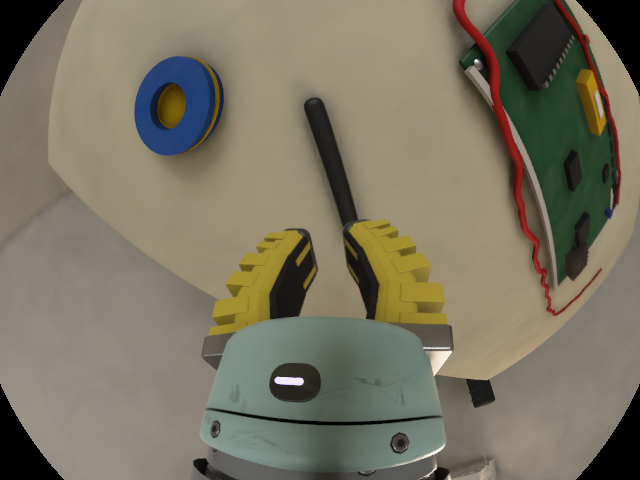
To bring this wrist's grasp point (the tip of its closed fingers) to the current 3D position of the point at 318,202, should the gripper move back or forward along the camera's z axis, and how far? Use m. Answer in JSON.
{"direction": "forward", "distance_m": 0.098}

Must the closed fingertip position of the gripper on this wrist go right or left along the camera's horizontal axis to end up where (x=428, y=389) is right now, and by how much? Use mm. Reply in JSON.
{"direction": "right", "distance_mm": 19}

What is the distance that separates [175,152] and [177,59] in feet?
0.303

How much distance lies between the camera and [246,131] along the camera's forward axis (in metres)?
0.176

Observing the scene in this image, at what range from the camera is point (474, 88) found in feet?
0.436

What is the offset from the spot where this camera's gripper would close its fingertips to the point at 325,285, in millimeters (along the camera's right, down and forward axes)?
(2, 52, 165)

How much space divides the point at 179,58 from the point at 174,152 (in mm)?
93

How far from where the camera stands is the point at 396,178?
7.76 inches

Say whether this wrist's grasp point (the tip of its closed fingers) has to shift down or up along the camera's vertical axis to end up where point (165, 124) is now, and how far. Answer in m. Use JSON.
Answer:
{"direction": "up", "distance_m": 0.128}

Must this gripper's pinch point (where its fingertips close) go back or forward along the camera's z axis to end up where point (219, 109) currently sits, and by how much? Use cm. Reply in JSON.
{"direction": "forward", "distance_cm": 3.9}

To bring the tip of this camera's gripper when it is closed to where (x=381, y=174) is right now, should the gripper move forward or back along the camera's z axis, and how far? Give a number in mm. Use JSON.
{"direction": "forward", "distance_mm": 78}

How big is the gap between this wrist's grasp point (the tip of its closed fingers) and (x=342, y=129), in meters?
0.125

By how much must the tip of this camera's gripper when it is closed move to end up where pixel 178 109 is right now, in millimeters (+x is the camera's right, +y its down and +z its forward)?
(-145, -139, 30)

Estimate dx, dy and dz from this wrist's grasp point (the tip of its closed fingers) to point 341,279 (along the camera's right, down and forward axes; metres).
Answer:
(0.023, 0.042, 0.158)

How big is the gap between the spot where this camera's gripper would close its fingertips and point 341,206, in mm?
92

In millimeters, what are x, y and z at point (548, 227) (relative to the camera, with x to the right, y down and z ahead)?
(354, -19, 189)

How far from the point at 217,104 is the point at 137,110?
0.317 ft

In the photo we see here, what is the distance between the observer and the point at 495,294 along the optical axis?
0.972ft

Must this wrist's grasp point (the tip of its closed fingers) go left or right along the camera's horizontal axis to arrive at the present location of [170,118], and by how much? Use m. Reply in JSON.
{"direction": "left", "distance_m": 0.157}

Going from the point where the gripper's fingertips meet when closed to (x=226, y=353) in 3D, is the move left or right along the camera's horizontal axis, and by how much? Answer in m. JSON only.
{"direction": "left", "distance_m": 0.030}
